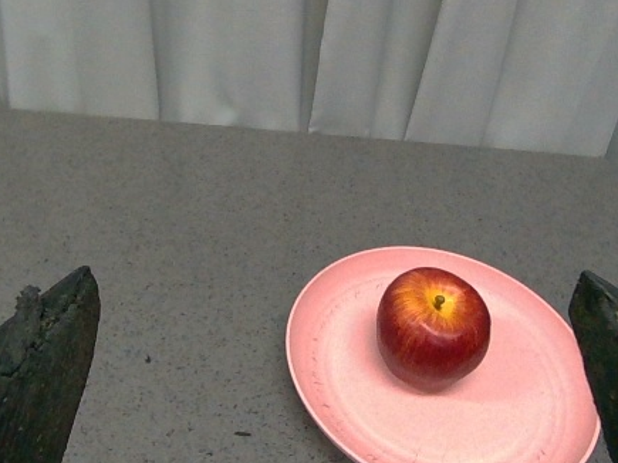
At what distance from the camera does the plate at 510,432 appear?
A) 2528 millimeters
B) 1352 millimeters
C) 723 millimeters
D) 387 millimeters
D) 387 millimeters
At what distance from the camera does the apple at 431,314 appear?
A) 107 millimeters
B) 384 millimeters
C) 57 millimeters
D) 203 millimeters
B) 384 millimeters
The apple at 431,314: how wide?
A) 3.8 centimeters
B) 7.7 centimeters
B) 7.7 centimeters
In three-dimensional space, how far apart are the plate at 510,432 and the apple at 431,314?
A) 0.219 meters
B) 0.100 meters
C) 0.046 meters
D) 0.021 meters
B) 0.100 meters
